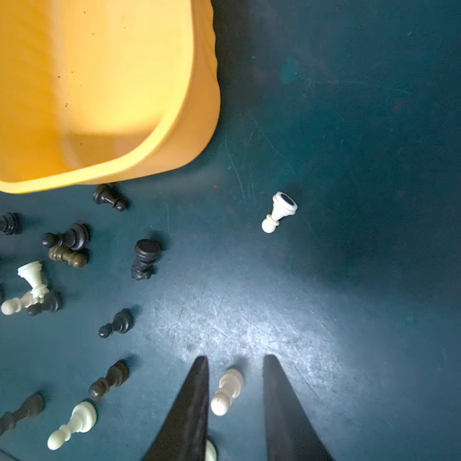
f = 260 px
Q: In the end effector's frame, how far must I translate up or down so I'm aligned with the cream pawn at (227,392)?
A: 0.075 metres down.
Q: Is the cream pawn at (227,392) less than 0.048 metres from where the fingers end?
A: No.
